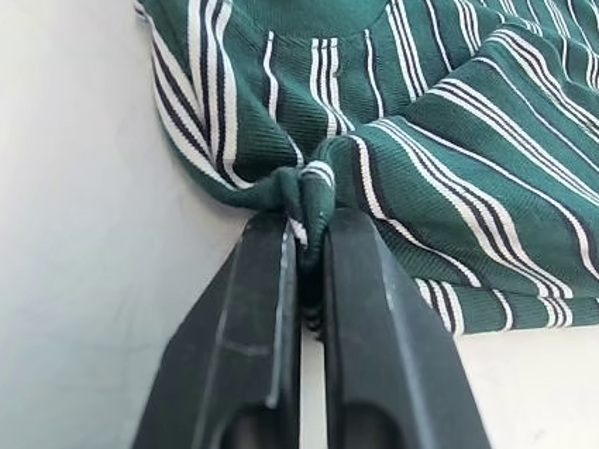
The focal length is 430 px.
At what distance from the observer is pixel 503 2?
0.214m

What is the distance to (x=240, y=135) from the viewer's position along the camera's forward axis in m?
0.099

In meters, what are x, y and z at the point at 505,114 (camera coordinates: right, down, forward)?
(0.073, -0.039, 0.152)

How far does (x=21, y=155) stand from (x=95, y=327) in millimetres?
40

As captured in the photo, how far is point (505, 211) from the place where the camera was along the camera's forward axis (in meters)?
0.116

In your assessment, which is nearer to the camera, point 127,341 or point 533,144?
point 127,341

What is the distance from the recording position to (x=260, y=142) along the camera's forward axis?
0.099 meters

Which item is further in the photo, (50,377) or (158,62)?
(158,62)

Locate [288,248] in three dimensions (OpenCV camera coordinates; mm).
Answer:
(-2, 5, 83)

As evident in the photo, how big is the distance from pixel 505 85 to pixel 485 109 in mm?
24

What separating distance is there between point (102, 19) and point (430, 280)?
10.4cm

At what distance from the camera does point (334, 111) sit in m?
0.120

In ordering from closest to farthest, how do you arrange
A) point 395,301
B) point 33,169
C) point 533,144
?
point 395,301 → point 33,169 → point 533,144

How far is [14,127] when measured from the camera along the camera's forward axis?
91 millimetres

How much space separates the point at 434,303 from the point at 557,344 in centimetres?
4.6

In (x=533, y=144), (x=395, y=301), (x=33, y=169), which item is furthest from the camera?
(x=533, y=144)

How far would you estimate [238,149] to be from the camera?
9.8 centimetres

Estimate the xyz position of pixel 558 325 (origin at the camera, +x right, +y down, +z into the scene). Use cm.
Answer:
(7.8, 3.0, 13.0)

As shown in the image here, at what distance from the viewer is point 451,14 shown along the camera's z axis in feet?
0.587

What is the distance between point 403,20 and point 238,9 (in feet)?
0.243

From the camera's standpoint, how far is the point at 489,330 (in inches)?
4.68

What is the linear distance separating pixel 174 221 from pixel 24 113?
1.59 inches

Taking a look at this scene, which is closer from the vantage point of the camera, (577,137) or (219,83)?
(219,83)
